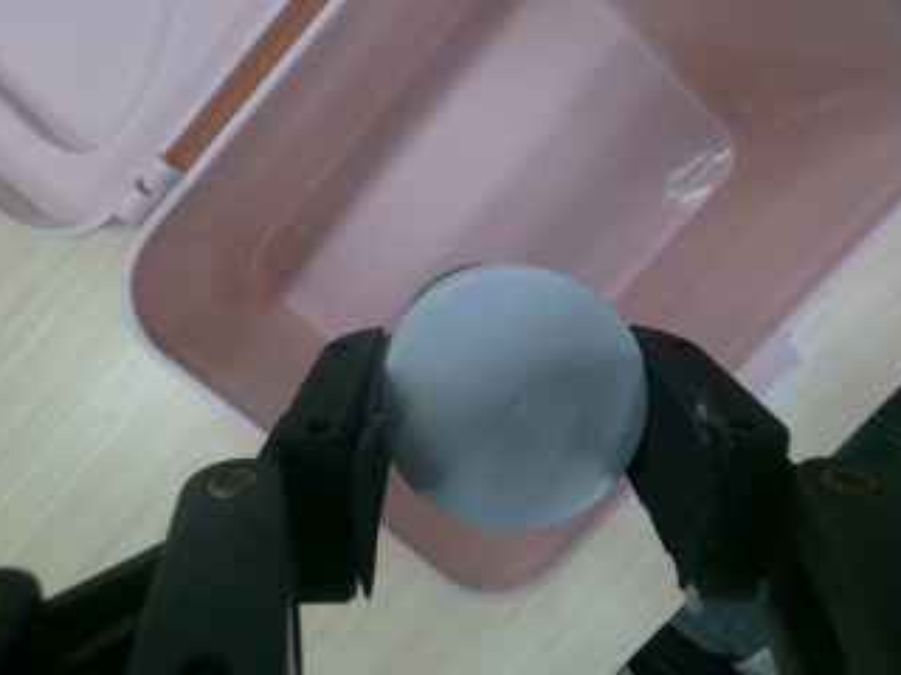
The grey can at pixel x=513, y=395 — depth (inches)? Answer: 3.3 inches.
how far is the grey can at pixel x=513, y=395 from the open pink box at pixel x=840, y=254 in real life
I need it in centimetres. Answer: 15.2 centimetres.
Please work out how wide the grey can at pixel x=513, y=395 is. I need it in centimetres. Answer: 3.7 centimetres.
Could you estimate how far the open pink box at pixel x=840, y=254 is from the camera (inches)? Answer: 7.2 inches.
